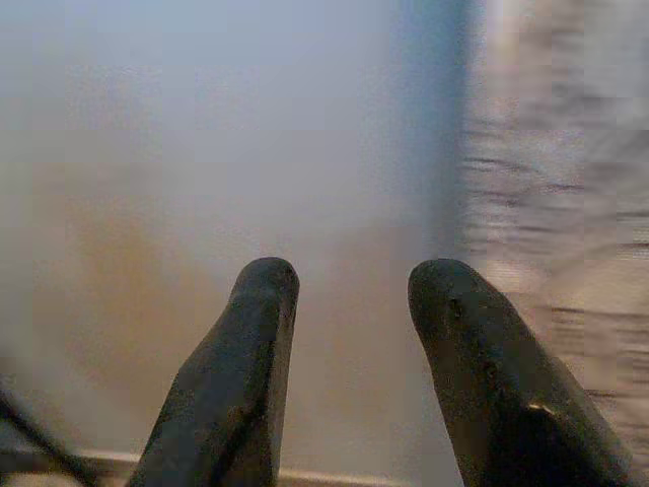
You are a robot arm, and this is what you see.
Of the surface at (184, 150) and the surface at (621, 109), the more distant from the viewpoint is the surface at (184, 150).
The surface at (591, 258) sits 16.3 cm from the camera.
In this photo, of the surface at (565, 209) and the surface at (287, 44), the more distant one is the surface at (287, 44).
The range from the camera to the surface at (291, 69) is 29.3 cm.
